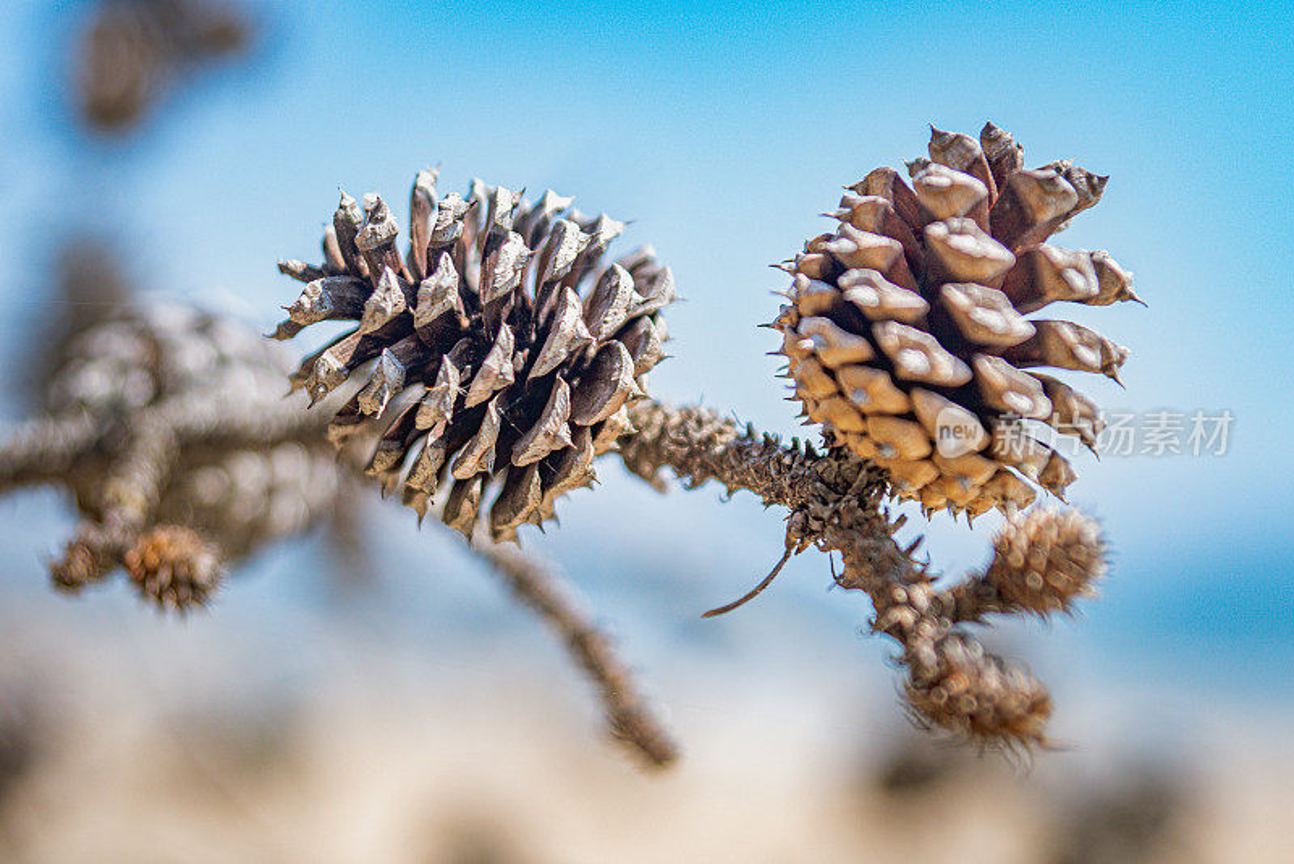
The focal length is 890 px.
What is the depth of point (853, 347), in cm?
11.1
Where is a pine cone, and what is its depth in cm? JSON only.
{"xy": [482, 343], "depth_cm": 13.6}
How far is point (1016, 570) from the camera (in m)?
0.11
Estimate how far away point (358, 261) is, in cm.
13.5
